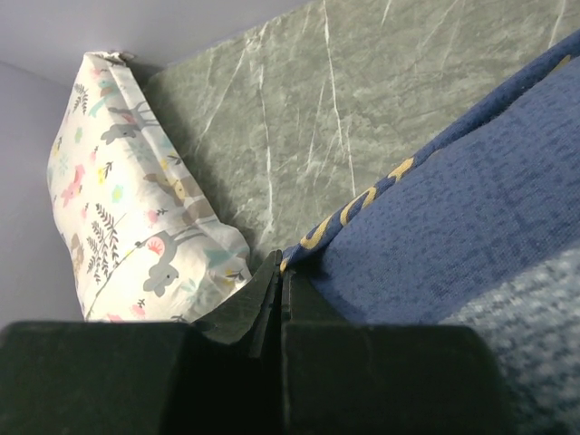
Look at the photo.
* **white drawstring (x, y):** Not in the image
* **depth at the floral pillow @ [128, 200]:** 42.4 centimetres
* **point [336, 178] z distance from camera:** 36.5 centimetres
